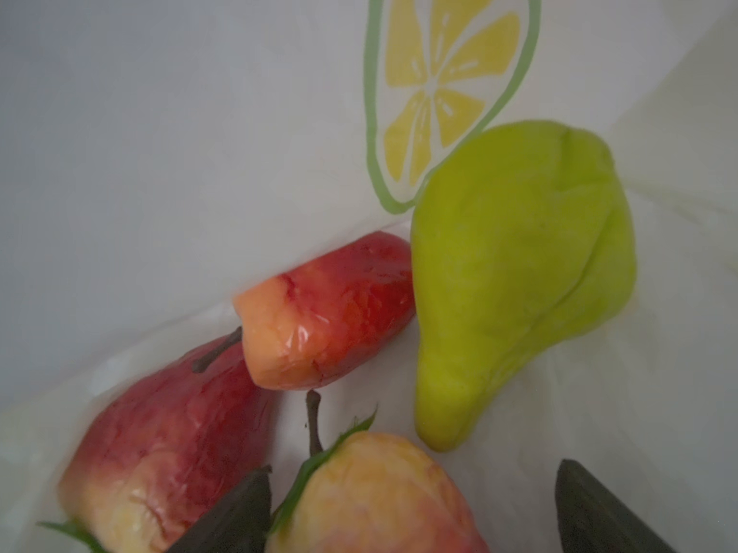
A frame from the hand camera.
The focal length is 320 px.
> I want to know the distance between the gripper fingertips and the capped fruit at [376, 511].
2 cm
